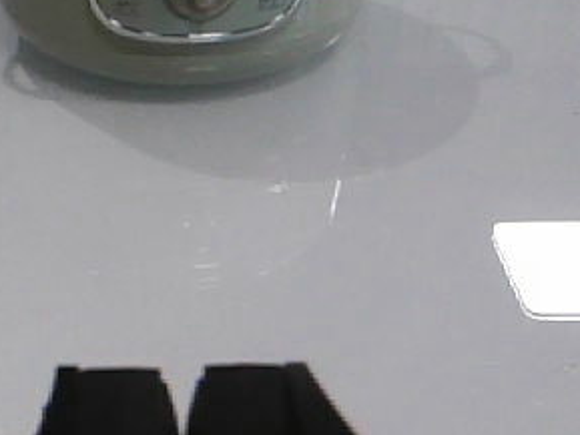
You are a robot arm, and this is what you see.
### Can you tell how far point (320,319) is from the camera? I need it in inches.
17.5 inches.

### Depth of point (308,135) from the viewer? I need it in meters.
0.576 meters.

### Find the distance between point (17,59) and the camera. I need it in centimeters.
63.1 centimeters.

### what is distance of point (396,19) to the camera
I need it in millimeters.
712 millimeters.

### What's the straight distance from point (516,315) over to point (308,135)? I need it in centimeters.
17.3 centimeters.

